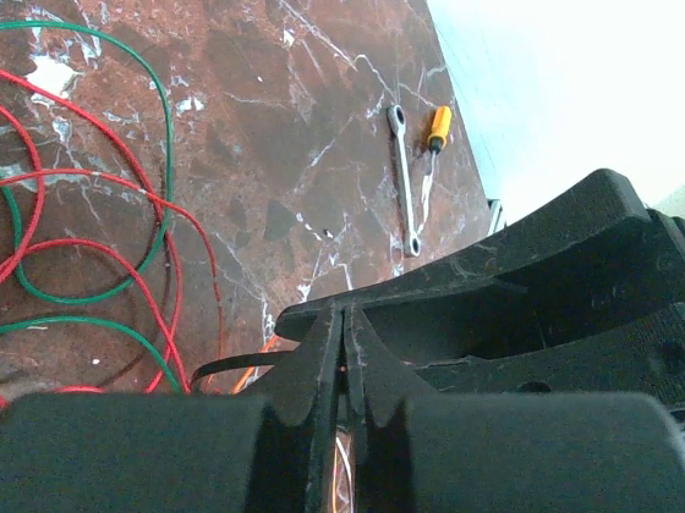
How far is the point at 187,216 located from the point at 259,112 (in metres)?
0.088

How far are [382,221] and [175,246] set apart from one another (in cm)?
20.4

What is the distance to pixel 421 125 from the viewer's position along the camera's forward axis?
0.492 meters

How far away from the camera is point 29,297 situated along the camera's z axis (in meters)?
0.154

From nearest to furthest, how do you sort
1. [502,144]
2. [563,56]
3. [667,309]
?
[667,309], [563,56], [502,144]

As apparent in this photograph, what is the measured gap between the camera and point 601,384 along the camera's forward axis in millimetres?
113

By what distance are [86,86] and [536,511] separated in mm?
204

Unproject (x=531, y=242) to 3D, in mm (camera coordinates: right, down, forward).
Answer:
(58, -4, 147)

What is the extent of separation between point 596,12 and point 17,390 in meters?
0.649

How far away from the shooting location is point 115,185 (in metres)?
0.186

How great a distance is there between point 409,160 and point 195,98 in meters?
0.257

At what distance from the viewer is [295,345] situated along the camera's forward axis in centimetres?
26.4

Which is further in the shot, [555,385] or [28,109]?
[28,109]

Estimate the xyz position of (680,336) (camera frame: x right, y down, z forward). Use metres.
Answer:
(0.077, 0.018, 0.108)

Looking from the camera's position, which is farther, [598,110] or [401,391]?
[598,110]

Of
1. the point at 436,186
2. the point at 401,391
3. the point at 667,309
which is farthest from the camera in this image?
the point at 436,186

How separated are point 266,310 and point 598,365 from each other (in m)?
0.169

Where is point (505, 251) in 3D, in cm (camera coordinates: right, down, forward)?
(5.1, -0.2, 15.0)

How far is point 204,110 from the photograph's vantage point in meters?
0.233

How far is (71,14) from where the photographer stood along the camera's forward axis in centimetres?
18.0

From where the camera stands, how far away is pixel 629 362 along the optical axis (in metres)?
0.113

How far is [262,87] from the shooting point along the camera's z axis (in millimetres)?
274

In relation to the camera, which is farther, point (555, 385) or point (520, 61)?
point (520, 61)
